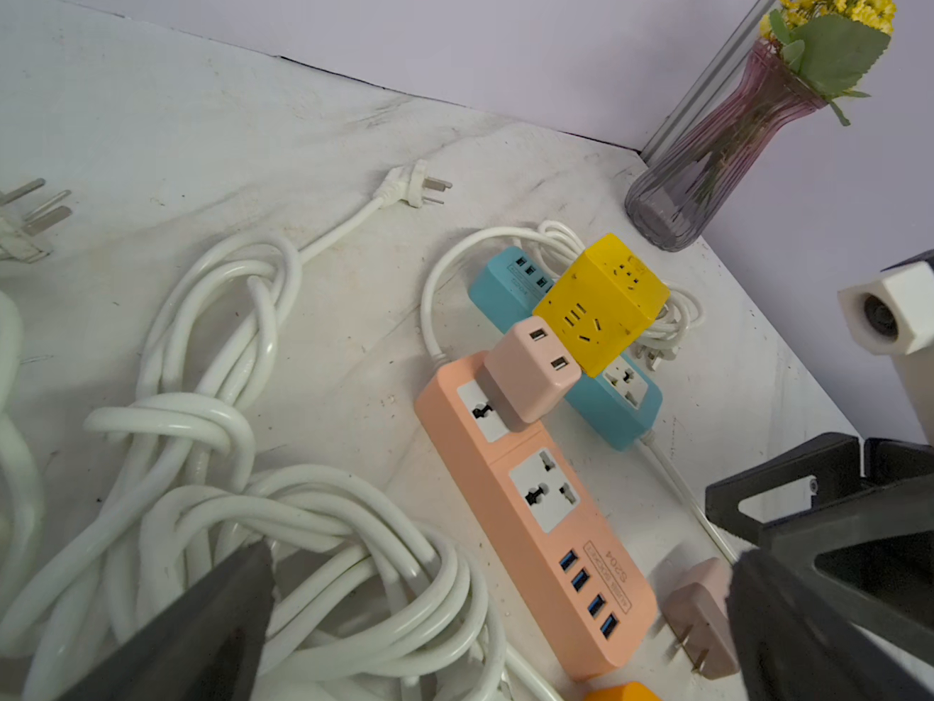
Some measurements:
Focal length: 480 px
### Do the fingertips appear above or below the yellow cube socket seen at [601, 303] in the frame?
below

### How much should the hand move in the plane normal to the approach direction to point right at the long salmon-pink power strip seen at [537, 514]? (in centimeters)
right by 1.5, down by 11.1

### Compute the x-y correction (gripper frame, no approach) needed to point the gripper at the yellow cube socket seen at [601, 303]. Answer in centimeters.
right by 6.0, down by 5.1

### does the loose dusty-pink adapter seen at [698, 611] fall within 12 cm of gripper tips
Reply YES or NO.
NO

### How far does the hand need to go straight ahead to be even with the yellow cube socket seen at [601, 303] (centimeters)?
21.6

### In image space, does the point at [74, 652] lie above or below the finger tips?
below

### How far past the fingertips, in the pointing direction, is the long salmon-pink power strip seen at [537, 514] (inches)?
4.3

